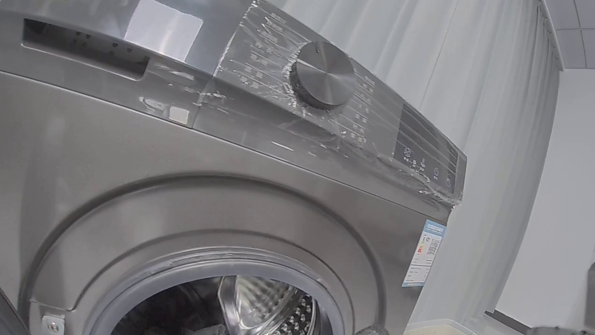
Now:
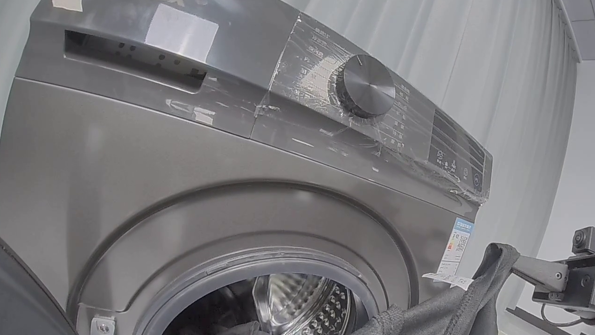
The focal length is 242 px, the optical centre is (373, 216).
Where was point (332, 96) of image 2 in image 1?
[284, 85]
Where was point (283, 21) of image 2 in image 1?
[236, 5]
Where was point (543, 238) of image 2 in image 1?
[521, 243]
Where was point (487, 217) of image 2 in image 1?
[463, 222]
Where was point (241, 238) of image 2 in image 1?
[186, 236]
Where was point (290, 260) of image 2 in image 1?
[240, 261]
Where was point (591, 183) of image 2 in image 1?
[571, 189]
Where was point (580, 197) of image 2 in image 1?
[559, 202]
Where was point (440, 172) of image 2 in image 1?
[407, 170]
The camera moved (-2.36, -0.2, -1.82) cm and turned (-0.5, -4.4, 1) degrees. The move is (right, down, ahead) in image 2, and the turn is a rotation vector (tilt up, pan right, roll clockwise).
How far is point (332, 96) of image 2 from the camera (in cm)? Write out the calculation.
In image 1: (284, 85)
Lens distortion: too large to triangulate
Estimated depth: about 19.4 cm
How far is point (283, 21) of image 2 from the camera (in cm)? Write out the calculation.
In image 1: (236, 5)
Lens distortion: too large to triangulate
Estimated depth: about 15.8 cm
